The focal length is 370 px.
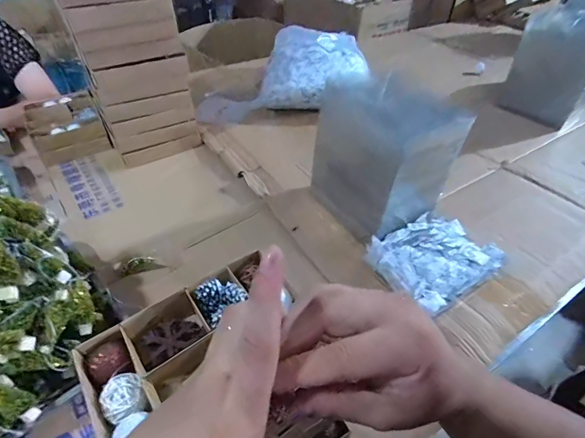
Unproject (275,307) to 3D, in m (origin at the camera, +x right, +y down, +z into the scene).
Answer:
(-0.008, 0.044, 0.184)

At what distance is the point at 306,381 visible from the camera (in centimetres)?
19.4

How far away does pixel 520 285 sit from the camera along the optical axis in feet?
2.189

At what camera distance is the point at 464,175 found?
0.978 m

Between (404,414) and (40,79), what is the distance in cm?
131.8

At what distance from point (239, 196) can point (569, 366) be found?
4.235 feet

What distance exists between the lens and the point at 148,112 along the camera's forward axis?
87.3cm

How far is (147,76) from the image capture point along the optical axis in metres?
0.842

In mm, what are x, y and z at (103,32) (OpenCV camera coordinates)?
(-383, -380, 751)

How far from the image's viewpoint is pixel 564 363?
4.216 ft

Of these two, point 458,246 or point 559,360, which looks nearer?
point 458,246

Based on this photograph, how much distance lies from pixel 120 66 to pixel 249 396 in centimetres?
82.9

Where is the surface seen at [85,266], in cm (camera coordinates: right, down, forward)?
(-34.9, 8.0, 62.4)

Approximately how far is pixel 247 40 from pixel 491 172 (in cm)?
137.8

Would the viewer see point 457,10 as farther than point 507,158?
Yes

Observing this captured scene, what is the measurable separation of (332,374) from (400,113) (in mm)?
587

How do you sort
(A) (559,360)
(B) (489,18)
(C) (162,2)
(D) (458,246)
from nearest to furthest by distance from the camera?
1. (D) (458,246)
2. (C) (162,2)
3. (A) (559,360)
4. (B) (489,18)

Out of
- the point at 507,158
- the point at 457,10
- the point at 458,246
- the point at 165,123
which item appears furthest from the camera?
the point at 457,10

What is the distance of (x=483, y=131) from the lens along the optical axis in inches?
55.35

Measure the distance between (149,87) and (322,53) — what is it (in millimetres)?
490

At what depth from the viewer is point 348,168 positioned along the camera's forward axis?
695mm

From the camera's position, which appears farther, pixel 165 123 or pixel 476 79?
pixel 476 79

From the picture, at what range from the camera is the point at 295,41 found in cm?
107.3
